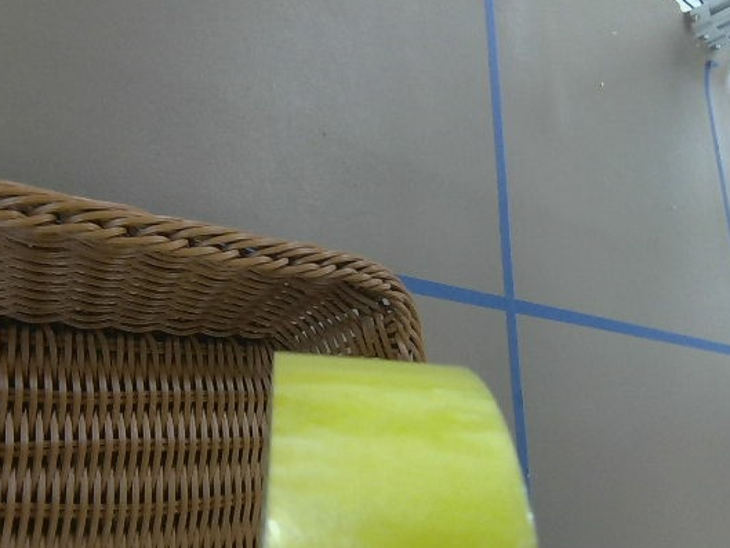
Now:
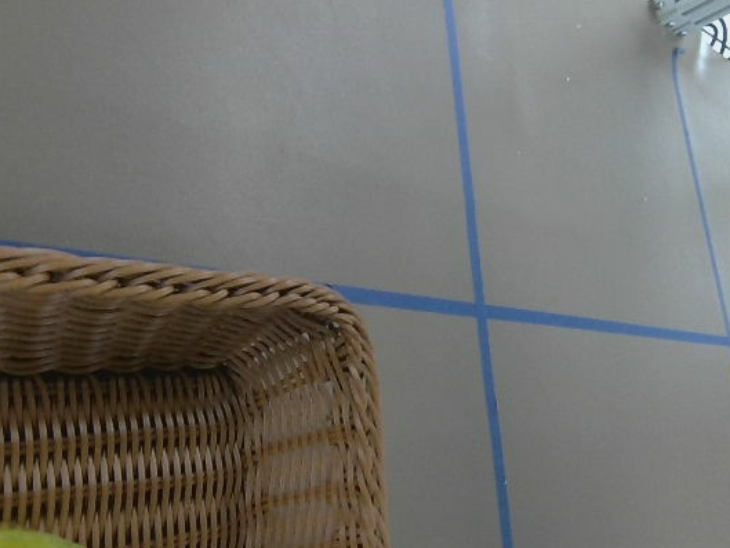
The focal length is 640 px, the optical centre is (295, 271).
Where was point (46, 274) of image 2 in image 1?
[122, 227]
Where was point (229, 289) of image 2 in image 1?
[289, 258]
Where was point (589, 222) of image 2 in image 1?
[619, 226]
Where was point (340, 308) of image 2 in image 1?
[392, 285]
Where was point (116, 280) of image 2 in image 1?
[186, 240]
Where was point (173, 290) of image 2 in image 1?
[237, 254]
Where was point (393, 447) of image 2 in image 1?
hidden
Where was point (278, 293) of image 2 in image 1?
[334, 266]
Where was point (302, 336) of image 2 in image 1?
[352, 311]
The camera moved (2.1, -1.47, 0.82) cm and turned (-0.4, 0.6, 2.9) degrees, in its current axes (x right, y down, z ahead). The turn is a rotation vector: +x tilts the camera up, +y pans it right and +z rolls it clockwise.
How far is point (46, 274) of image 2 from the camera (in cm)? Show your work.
In image 1: (122, 227)
Lens distortion: small
With the camera's turn undone = (122, 227) rotated by (0.4, -0.6, -2.9) degrees = (113, 231)
Disparity in x = 113 - 46 = 67 px
Pixels from centre = 113 - 295 = -182 px
Depth = (focal length × move right - pixels from centre × move ahead) / disparity = (640 × 2.1 - (-182) × 0.82) / 67 = (1344 - (-149.24)) / 67 = 1493.24 / 67 = 22.3 cm
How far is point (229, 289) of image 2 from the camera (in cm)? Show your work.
In image 1: (289, 258)
Lens distortion: small
With the camera's turn undone = (289, 258) rotated by (0.4, -0.6, -2.9) degrees = (282, 254)
Disparity in x = 282 - 229 = 53 px
Pixels from centre = 282 - 295 = -13 px
Depth = (focal length × move right - pixels from centre × move ahead) / disparity = (640 × 2.1 - (-13) × 0.82) / 53 = (1344 - (-10.66)) / 53 = 1354.66 / 53 = 25.6 cm
